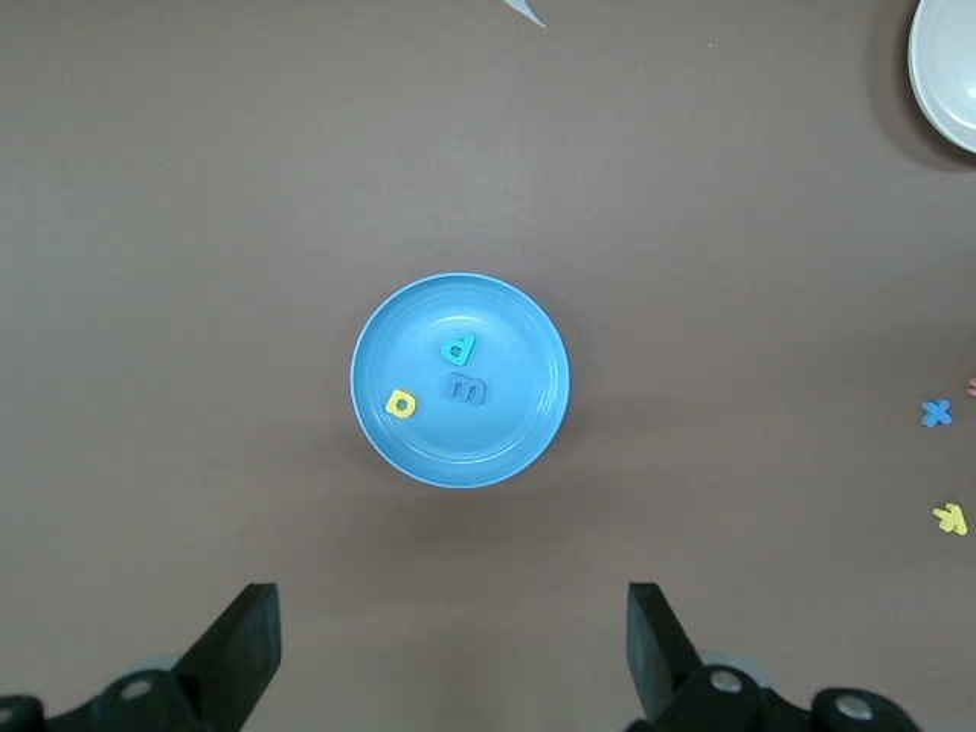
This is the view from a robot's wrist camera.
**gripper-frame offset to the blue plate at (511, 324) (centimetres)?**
2.7 centimeters to the right, 7.3 centimeters up, 38.8 centimeters forward.

